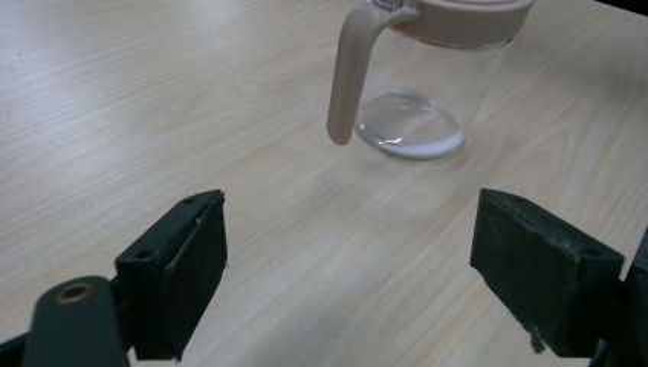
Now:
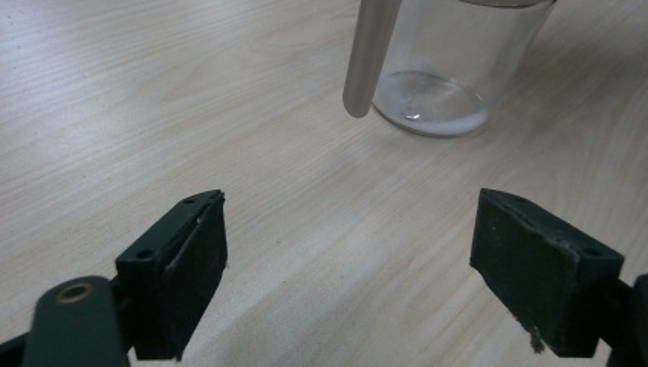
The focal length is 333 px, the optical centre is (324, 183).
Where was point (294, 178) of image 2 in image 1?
[283, 201]
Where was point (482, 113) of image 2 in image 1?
[458, 136]
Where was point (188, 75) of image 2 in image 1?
[186, 106]
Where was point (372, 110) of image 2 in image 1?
[355, 136]
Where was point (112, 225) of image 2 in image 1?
[118, 250]
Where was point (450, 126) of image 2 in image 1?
[427, 149]
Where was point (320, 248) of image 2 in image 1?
[307, 266]
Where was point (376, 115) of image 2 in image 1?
[360, 140]
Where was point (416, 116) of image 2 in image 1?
[397, 141]
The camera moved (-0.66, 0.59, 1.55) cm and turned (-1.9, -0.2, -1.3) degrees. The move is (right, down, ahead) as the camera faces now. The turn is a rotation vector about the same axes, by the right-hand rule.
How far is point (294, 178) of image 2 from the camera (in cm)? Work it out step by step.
In image 1: (283, 201)
Lens distortion: small
Corrected for the turn = (283, 201) rotated by (1.9, 0.2, 1.3) degrees = (284, 189)
Parallax in y = 189 - 178 = 11 px
Pixels from centre = 189 - 183 = 6 px
Depth = (focal length * move down - pixels from centre * move ahead) / parallax = (333 * 0.59 - 6 * 1.55) / 11 = (196.47 - 9.3) / 11 = 187.17 / 11 = 17.0 cm
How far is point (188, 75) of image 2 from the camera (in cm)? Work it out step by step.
In image 1: (186, 106)
Lens distortion: small
Corrected for the turn = (186, 106) rotated by (1.9, 0.2, 1.3) degrees = (188, 91)
Parallax in y = 91 - 75 = 16 px
Pixels from centre = 91 - 183 = -92 px
Depth = (focal length * move down - pixels from centre * move ahead) / parallax = (333 * 0.59 - (-92) * 1.55) / 16 = (196.47 - (-142.6)) / 16 = 339.07 / 16 = 21.2 cm
